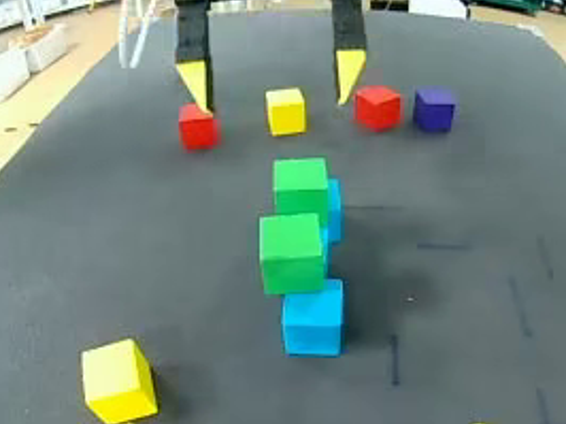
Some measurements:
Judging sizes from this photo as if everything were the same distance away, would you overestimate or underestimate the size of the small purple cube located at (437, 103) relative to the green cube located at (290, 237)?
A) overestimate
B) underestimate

B) underestimate

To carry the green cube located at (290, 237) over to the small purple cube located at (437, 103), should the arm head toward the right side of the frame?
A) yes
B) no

A) yes

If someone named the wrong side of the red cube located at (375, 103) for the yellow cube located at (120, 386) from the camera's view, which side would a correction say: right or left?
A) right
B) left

B) left

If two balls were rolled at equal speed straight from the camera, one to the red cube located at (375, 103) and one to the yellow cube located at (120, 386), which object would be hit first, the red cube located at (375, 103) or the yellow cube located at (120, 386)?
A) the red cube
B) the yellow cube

B) the yellow cube

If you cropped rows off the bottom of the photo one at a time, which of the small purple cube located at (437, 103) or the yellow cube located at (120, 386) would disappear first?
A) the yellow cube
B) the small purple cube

A) the yellow cube

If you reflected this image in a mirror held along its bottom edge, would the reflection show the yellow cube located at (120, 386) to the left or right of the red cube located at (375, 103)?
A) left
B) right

A) left

